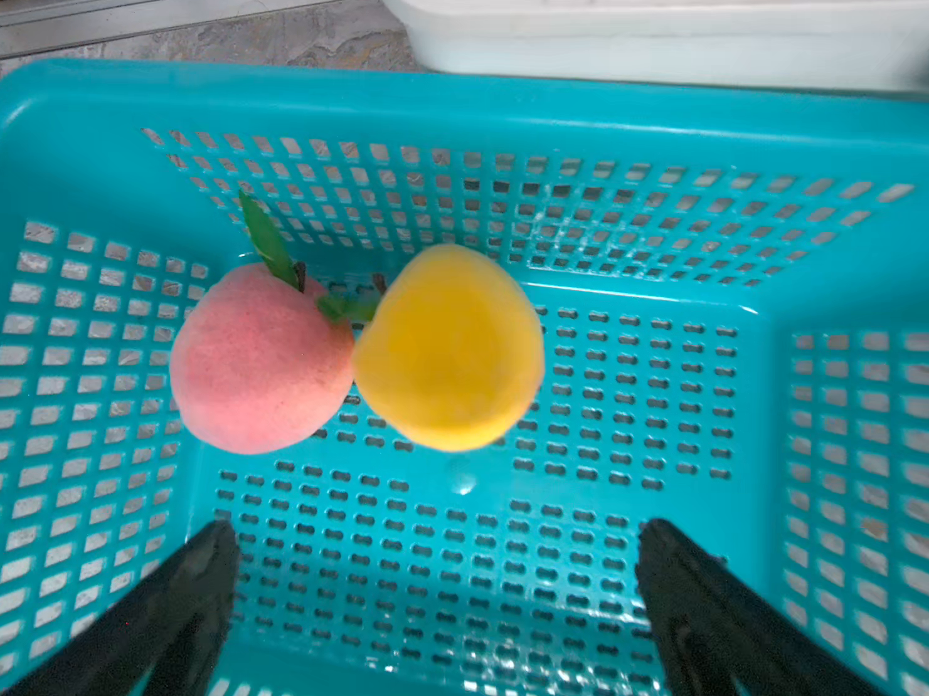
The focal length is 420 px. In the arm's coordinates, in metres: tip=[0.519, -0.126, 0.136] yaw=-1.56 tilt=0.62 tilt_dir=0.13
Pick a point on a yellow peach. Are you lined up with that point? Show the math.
Yellow peach: pixel (447, 350)
Where the gripper would land if it went straight down: (460, 451)
Error right in the image ≈ -0.001 m
Error up in the image ≈ 0.043 m
Image right, in the arm's axes = (cos(yaw), sin(yaw)) = (cos(-1.56), sin(-1.56)) = (0.011, -1.000)
Image up, in the arm's axes = (-sin(yaw), cos(yaw)) = (1.000, 0.011)
Move = error right · image right + error up · image up = -0.001 · (0.011, -1.000) + 0.043 · (1.000, 0.011) = (0.043, 0.001) m
Goal = tip + move = (0.519, -0.126) + (0.043, 0.001) = (0.562, -0.125) m
Distance to move = √(0.043² + 0.001²) = 0.043 m
Lined up (within 0.02 m)? 0.043 ≥ 0.02, so no
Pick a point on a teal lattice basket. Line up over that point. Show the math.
Teal lattice basket: pixel (499, 108)
Where the gripper would land if it went straight down: (460, 451)
Error right in the image ≈ 0.016 m
Error up in the image ≈ 0.106 m
Image right, in the arm's axes = (cos(yaw), sin(yaw)) = (cos(-1.56), sin(-1.56)) = (0.011, -1.000)
Image up, in the arm's axes = (-sin(yaw), cos(yaw)) = (1.000, 0.011)
Move = error right · image right + error up · image up = 0.016 · (0.011, -1.000) + 0.106 · (1.000, 0.011) = (0.106, -0.015) m
Goal = tip + move = (0.519, -0.126) + (0.106, -0.015) = (0.625, -0.141) m
Distance to move = √(0.106² + (-0.015)²) = 0.107 m
Lined up before the move (within 0.02 m)? 0.107 ≥ 0.02, so no
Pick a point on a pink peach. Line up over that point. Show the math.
Pink peach: pixel (257, 361)
Where the gripper would land if it went straight down: (460, 451)
Error right in the image ≈ -0.072 m
Error up in the image ≈ 0.041 m
Image right, in the arm's axes = (cos(yaw), sin(yaw)) = (cos(-1.56), sin(-1.56)) = (0.011, -1.000)
Image up, in the arm's axes = (-sin(yaw), cos(yaw)) = (1.000, 0.011)
Move = error right · image right + error up · image up = -0.072 · (0.011, -1.000) + 0.041 · (1.000, 0.011) = (0.040, 0.072) m
Goal = tip + move = (0.519, -0.126) + (0.040, 0.072) = (0.559, -0.054) m
Distance to move = √(0.040² + 0.072²) = 0.082 m
Lined up before the move (within 0.02 m)? 0.082 ≥ 0.02, so no
